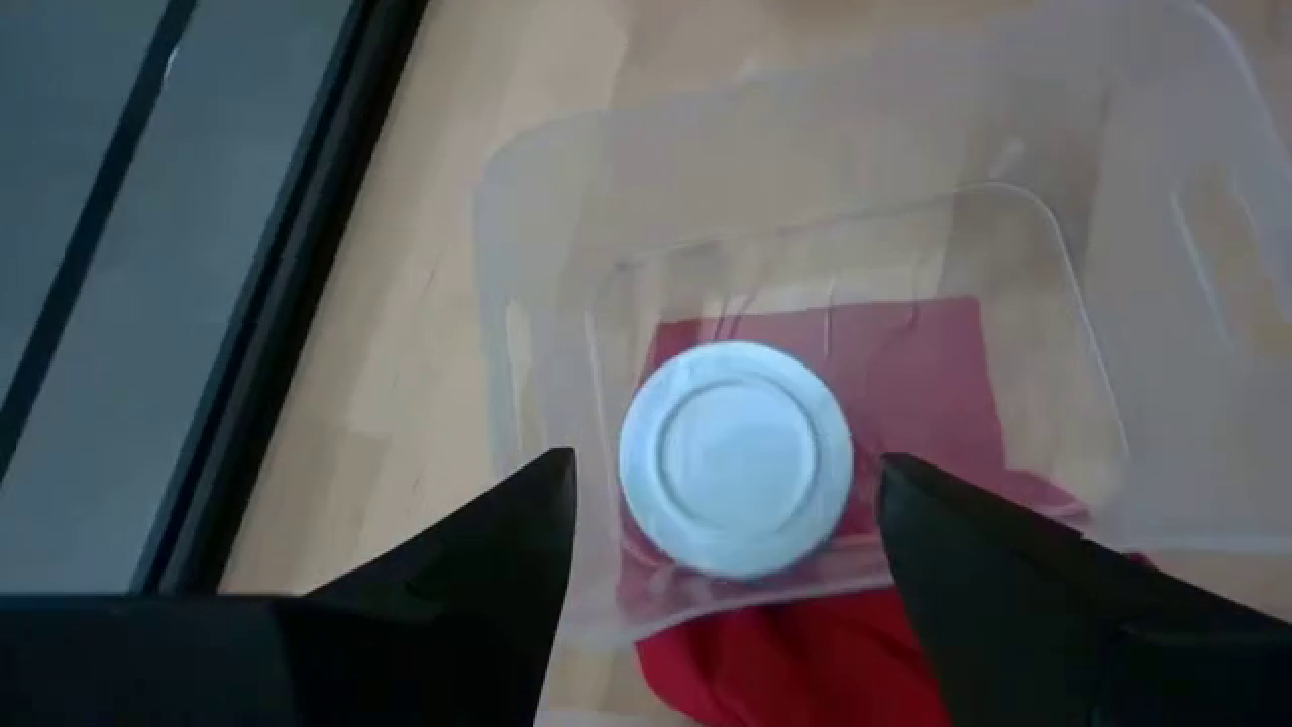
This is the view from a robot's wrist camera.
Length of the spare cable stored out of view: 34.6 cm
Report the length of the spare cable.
34.6 cm
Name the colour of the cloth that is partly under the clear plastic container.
Red
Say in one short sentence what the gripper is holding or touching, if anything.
The gripper doesn't appear to be holding anything, as its fingers are open on either side of a round, pale object.
Does the item near (731, 459) measure wider than 3 cm across?
Yes
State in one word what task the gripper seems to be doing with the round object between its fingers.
Grasping
